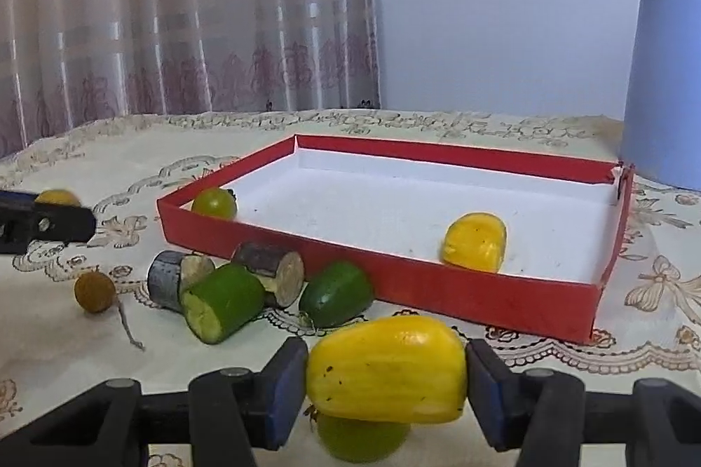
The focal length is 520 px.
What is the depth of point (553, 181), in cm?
40.8
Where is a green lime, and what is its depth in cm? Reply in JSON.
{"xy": [363, 437], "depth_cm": 18.1}
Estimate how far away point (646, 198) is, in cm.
42.0
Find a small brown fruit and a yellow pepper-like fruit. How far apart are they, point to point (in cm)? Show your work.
Small brown fruit: pixel (93, 293), depth ≈ 28.5 cm
Yellow pepper-like fruit: pixel (388, 370), depth ≈ 12.7 cm
Difference across the image ≈ 18.2 cm
Depth difference = 28.5 - 12.7 = 15.8 cm
Total distance = √(difference across the image² + depth difference²) = √(18.2² + 15.8²) = 24.1 cm
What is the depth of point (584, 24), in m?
1.073
